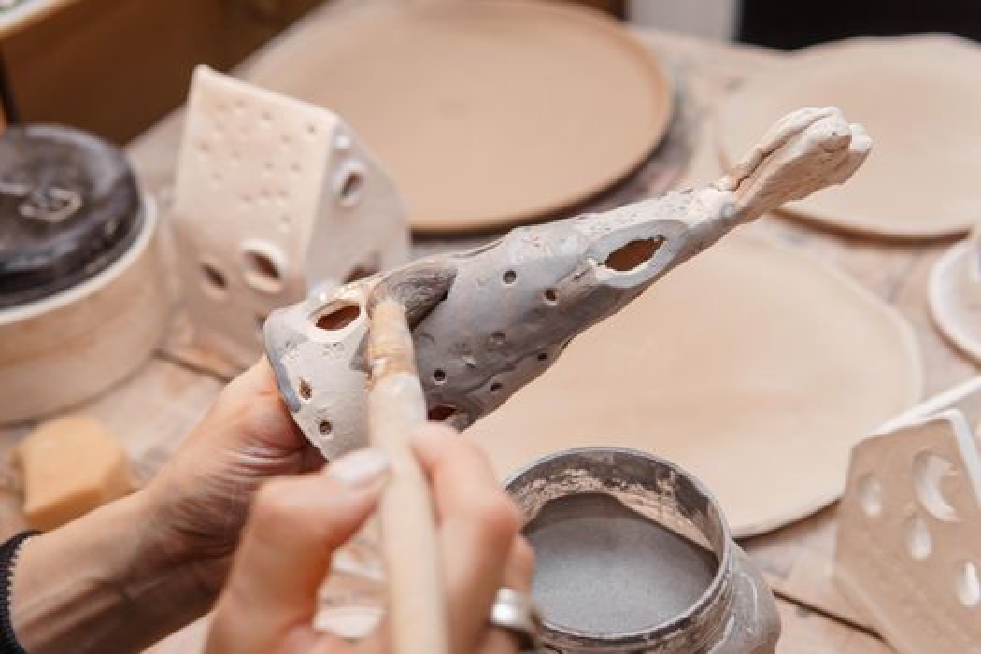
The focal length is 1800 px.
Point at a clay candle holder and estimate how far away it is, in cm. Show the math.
Pixel: (271, 210)
Opposite edges: (249, 363), (283, 98)
Size in pixels = sqrt((283 - 249)**2 + (363 - 98)**2) = 267 px
Real size ~ 11.7 cm
Distance = focal length * real size / size in pixels = 1800 * 11.7 / 267 = 78.9 cm
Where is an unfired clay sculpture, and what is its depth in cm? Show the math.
Pixel: (540, 288)
Opposite edges: (288, 400), (866, 137)
Size in pixels = sqrt((866 - 288)**2 + (400 - 137)**2) = 635 px
Real size ~ 20.9 cm
Distance = focal length * real size / size in pixels = 1800 * 20.9 / 635 = 59.2 cm
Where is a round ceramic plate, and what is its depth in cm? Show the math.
Pixel: (729, 382)
Opposite edges: (471, 430), (916, 355)
Size in pixels = sqrt((916 - 471)**2 + (430 - 355)**2) = 451 px
Real size ~ 19.6 cm
Distance = focal length * real size / size in pixels = 1800 * 19.6 / 451 = 78.2 cm
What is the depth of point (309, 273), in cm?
77.5
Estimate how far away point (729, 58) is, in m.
1.03
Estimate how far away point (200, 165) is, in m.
0.80
